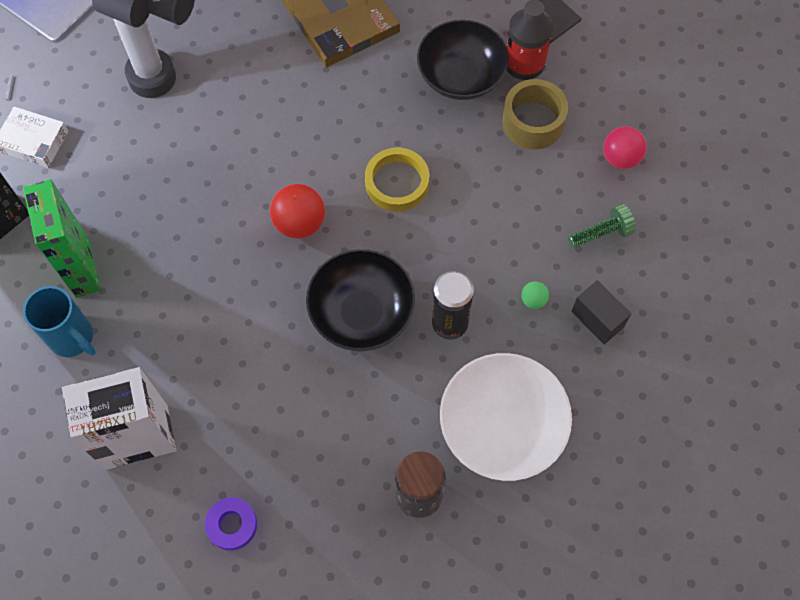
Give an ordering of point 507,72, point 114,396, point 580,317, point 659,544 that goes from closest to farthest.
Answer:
point 114,396
point 659,544
point 580,317
point 507,72

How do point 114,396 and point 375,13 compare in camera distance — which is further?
point 375,13

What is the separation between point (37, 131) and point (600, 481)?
3.277 ft

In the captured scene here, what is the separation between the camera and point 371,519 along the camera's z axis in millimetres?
1441

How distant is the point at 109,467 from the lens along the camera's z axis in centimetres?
146.2

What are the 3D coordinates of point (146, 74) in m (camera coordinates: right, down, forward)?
(-0.397, -0.353, 1.661)

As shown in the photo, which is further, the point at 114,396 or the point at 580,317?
the point at 580,317

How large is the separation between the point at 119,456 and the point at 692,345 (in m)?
0.82

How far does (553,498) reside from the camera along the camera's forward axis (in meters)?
1.45

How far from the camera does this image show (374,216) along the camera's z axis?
1.62m

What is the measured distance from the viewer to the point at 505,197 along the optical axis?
1628mm

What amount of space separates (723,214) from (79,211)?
0.98 metres

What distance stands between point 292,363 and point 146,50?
20.91 inches

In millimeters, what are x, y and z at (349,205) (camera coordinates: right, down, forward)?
(-77, -145, 1623)

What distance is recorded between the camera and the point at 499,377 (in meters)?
1.50

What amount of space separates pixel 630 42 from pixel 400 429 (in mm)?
753

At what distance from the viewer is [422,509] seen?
1.38 metres

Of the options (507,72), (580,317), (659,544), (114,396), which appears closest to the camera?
(114,396)

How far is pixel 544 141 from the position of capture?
164.1 cm

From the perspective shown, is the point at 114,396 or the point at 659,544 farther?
the point at 659,544

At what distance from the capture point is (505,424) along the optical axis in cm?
148.7

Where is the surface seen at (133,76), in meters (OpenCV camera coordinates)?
(-0.421, -0.353, 1.672)

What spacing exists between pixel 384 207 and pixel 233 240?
0.23 m
